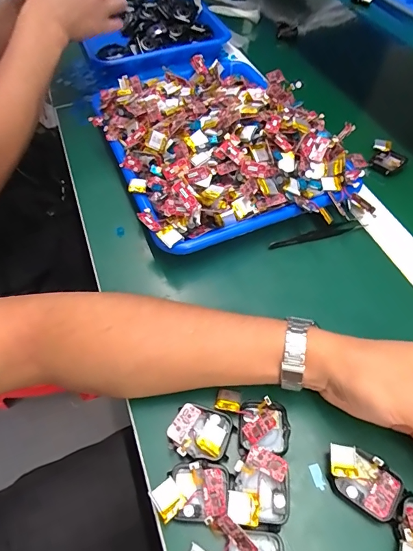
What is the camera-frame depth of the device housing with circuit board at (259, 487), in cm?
27.8
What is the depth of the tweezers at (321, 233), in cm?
43.7
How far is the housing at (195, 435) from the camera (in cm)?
30.4
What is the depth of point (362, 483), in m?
0.28
